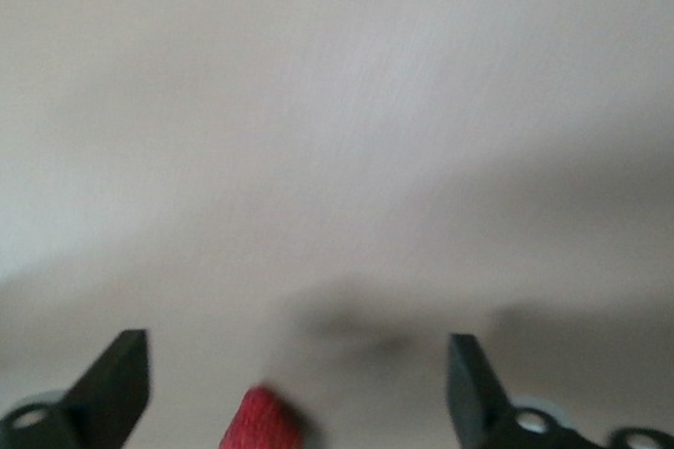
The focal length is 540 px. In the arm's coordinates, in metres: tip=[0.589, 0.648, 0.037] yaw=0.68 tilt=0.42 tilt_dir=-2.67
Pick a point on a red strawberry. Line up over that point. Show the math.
Red strawberry: at (262, 445)
Spot straight below the gripper: (355, 304)
Error right in the image ≈ -0.035 m
Error up in the image ≈ -0.057 m
Image right, in the arm's axes = (cos(yaw), sin(yaw)) = (cos(0.68), sin(0.68)) = (0.778, 0.629)
Image up, in the arm's axes = (-sin(yaw), cos(yaw)) = (-0.629, 0.778)
Move = error right × image right + error up × image up = -0.035 × (0.778, 0.629) + (-0.057) × (-0.629, 0.778) = (0.009, -0.066) m
Goal = tip + move = (0.589, 0.648) + (0.009, -0.066) = (0.598, 0.582) m
Length of the move = √(0.009² + (-0.066)²) = 0.067 m
Already lined up (within 0.02 m)? 0.067 ≥ 0.02, so no
